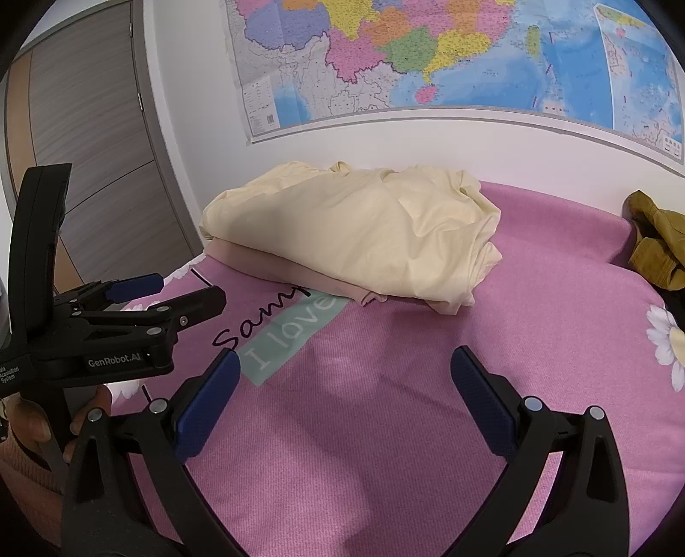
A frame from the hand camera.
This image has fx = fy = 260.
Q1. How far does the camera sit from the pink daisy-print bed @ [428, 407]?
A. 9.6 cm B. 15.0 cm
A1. B

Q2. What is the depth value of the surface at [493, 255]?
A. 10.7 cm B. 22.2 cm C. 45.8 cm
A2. B

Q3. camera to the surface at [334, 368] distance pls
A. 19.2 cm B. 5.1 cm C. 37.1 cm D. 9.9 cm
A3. A

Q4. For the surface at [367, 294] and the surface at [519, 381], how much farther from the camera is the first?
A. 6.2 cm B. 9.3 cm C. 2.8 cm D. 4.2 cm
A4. B

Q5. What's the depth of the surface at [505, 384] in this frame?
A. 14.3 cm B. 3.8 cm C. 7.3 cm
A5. C

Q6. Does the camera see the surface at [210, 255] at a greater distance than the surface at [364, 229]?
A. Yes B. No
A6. A

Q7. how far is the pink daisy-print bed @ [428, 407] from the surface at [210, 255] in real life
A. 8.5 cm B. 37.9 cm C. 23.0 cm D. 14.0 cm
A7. B

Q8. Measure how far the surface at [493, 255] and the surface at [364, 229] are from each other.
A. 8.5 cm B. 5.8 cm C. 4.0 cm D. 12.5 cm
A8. D

